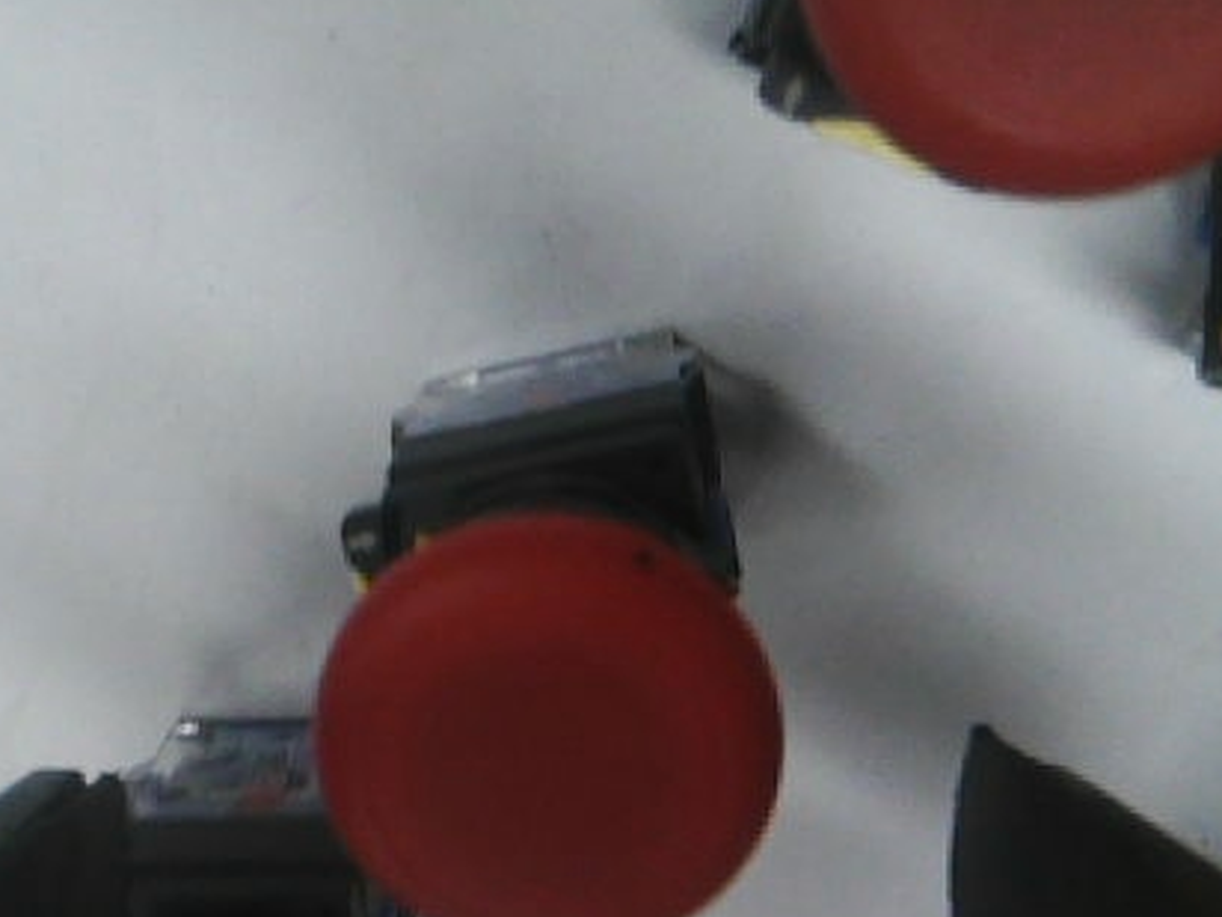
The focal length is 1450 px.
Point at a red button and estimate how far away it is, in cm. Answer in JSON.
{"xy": [547, 728], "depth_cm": 11.6}
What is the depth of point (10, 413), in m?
0.189
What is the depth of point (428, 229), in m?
0.179
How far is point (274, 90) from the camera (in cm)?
17.4
